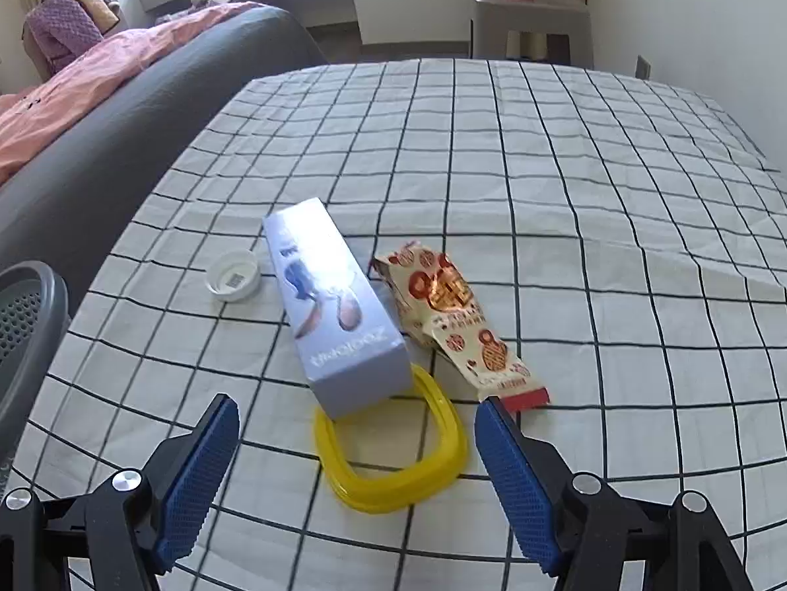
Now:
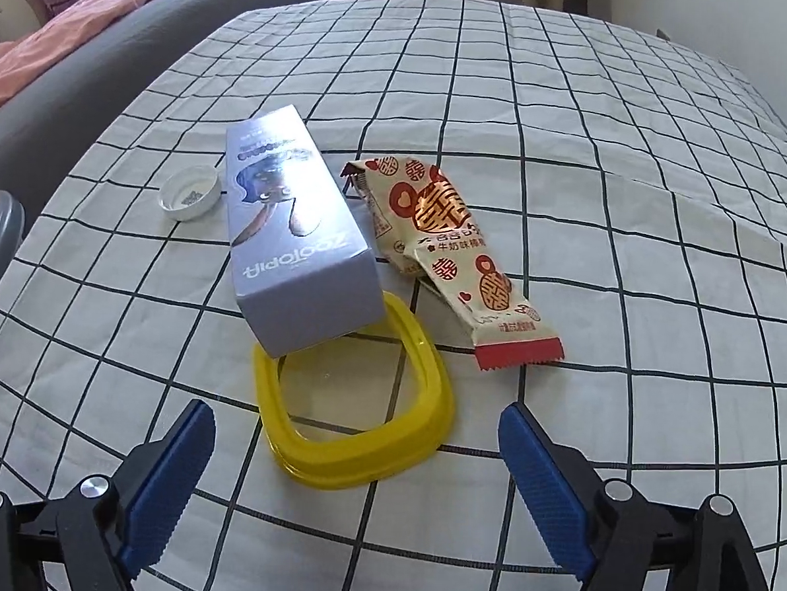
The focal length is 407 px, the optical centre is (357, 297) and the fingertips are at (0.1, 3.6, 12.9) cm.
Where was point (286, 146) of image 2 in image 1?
[322, 245]
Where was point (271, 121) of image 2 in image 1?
[302, 214]
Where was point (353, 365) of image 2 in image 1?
[391, 419]
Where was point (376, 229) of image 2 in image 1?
[399, 311]
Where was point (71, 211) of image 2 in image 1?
[120, 289]
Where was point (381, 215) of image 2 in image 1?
[402, 299]
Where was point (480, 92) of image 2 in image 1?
[476, 168]
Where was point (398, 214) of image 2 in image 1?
[415, 297]
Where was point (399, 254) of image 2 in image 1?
[419, 331]
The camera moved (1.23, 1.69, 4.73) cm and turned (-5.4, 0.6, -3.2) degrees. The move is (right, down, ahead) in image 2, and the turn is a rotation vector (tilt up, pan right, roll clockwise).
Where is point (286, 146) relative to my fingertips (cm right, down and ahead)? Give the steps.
Match in image 1: (322, 245)
Lens distortion: too large to triangulate
Estimated depth ≈ 17.4 cm
Right of the camera ≈ -3.2 cm
Down from the camera ≈ -6.8 cm
Offset = (right, down, depth) − fingertips = (-3.2, -6.8, 17.4) − (0.1, 3.6, 12.9) = (-3.3, -10.4, 4.5) cm
Would closing now pinch that exact spot? no
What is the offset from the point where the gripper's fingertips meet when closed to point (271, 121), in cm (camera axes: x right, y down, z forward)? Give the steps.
Match in image 1: (302, 214)
Lens distortion: too large to triangulate
Estimated depth ≈ 20.1 cm
Right of the camera ≈ -4.6 cm
Down from the camera ≈ -9.5 cm
Offset = (right, down, depth) − fingertips = (-4.6, -9.5, 20.1) − (0.1, 3.6, 12.9) = (-4.7, -13.1, 7.2) cm
Would closing now pinch that exact spot? no
